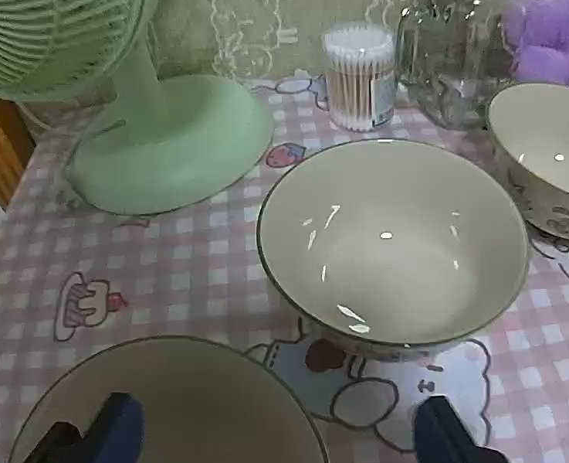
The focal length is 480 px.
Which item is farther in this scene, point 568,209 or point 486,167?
point 486,167

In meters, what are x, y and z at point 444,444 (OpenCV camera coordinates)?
(0.034, 0.044, 0.089)

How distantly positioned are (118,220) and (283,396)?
0.733ft

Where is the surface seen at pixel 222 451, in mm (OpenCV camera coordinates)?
(-24, 85, 170)

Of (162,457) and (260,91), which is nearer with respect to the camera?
(162,457)

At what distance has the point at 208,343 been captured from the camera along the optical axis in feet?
0.591

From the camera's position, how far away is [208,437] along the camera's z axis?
17.3 centimetres

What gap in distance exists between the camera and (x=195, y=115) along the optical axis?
37.9 centimetres

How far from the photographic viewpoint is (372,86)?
0.346 metres

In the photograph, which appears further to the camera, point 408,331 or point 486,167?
point 486,167

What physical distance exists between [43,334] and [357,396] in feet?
0.656

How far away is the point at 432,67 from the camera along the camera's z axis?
13.29 inches

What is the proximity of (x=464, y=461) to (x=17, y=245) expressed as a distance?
1.165ft

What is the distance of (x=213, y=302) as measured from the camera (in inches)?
11.00

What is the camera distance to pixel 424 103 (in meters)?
0.375

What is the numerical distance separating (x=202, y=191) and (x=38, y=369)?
168 mm

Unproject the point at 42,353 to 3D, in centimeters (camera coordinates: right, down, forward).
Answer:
(-15.3, 7.4, 26.6)

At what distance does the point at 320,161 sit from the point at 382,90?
13.6cm

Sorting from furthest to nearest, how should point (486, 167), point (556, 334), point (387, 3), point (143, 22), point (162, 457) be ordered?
1. point (387, 3)
2. point (486, 167)
3. point (556, 334)
4. point (143, 22)
5. point (162, 457)

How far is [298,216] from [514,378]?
145 mm

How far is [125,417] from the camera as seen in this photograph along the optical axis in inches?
3.86

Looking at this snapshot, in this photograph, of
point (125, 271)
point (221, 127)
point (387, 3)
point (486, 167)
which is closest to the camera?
point (125, 271)

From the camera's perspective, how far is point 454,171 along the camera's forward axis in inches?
9.41
